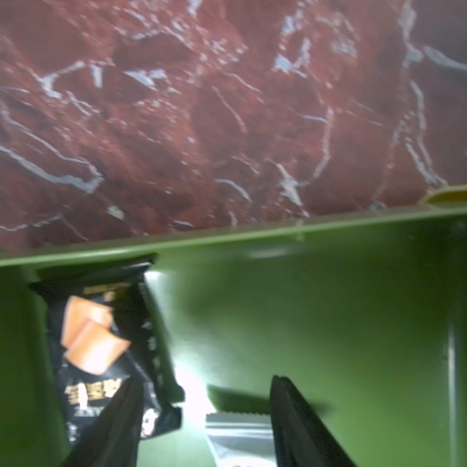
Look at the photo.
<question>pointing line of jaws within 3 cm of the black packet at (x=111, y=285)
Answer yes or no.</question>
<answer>no</answer>
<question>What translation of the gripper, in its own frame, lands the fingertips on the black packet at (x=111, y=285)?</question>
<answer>left by 3.9 cm, up by 2.2 cm and forward by 2.7 cm</answer>
